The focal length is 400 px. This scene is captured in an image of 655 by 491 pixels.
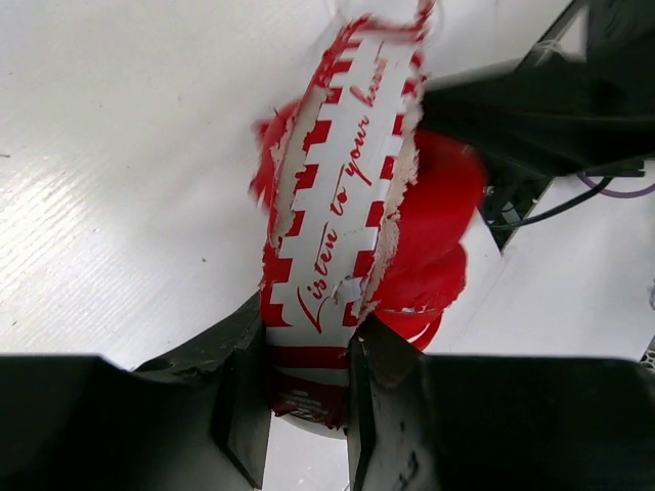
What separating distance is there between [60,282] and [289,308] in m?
0.223

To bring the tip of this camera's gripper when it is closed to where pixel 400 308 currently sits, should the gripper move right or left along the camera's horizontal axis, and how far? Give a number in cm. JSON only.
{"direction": "right", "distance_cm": 3.1}

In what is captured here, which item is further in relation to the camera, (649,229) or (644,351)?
(644,351)

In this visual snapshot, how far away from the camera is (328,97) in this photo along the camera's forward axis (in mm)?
108

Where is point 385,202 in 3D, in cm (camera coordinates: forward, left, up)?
(9.8, -1.4, 1.1)

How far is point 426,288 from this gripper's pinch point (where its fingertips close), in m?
0.042

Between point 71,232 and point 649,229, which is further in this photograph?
point 649,229

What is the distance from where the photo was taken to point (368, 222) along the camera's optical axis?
9.7 cm

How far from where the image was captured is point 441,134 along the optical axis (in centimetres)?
13.9

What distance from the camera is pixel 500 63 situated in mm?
417

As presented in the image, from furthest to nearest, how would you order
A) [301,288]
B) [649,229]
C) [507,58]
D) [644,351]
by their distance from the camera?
[644,351] → [649,229] → [507,58] → [301,288]

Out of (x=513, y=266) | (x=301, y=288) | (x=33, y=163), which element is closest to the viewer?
(x=301, y=288)

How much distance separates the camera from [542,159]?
14.2cm

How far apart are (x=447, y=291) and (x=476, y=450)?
120 millimetres

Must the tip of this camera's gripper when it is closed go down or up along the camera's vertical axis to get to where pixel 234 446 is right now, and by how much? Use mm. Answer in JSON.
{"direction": "down", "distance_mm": 23}

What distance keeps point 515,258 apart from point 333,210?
42.1cm

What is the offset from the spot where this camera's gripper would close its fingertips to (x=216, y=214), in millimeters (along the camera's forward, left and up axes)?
(148, 76, 42)

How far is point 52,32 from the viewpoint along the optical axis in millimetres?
238

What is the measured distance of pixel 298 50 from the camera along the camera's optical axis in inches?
12.26

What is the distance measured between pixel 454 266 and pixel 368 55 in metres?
0.077

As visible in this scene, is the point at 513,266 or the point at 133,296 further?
the point at 513,266

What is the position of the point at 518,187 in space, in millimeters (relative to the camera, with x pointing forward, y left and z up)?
(442, -211, 68)

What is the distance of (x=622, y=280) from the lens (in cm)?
58.1

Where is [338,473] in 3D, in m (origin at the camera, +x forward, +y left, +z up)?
(0.377, -0.010, -0.211)

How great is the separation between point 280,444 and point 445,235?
0.923 ft

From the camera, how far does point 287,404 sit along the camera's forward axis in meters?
0.114

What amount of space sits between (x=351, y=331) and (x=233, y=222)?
22.2 centimetres
